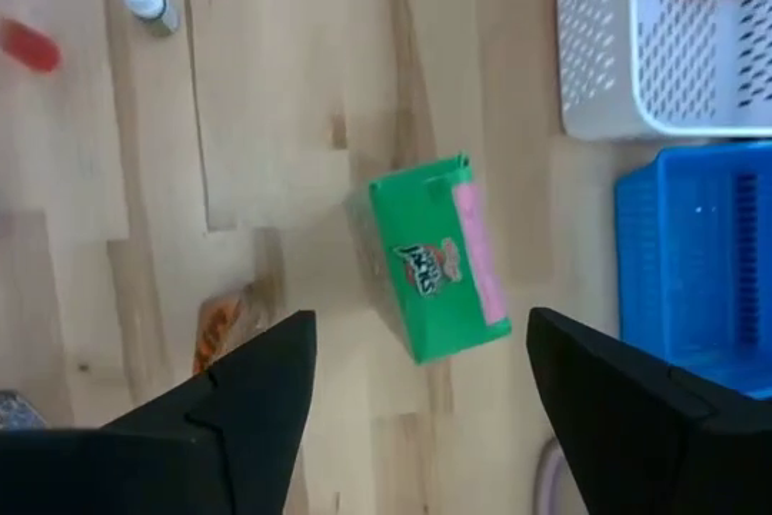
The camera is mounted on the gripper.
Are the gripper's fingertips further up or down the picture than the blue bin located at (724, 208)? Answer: down
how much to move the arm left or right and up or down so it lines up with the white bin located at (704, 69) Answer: 204 mm to the right and 63 mm up
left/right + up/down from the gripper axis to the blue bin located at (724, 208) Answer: 226 mm to the right and 29 mm down
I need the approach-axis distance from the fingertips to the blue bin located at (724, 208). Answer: 222 mm
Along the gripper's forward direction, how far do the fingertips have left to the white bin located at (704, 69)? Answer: 244 mm
